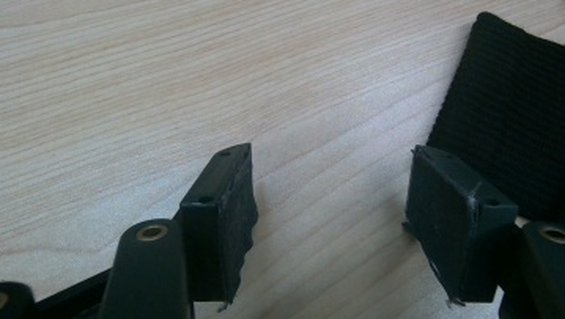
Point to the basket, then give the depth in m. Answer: I can't see the basket here.
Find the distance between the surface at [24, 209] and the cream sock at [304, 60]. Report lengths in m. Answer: This image doesn't seem to have a cream sock in it.
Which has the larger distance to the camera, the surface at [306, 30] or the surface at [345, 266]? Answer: The surface at [306, 30].
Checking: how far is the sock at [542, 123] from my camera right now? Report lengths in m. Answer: 0.117 m.
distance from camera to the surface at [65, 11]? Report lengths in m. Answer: 0.152 m.
